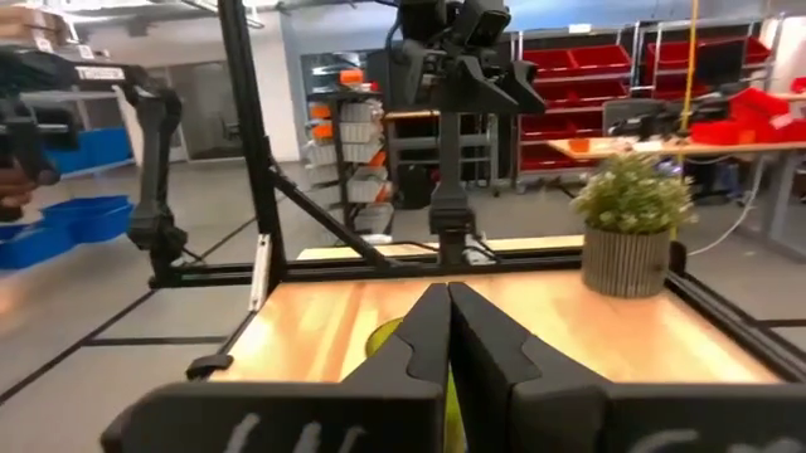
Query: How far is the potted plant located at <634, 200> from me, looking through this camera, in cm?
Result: Approximately 61.9 centimeters.
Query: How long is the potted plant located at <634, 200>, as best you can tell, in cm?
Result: I'd say 23.6 centimeters.
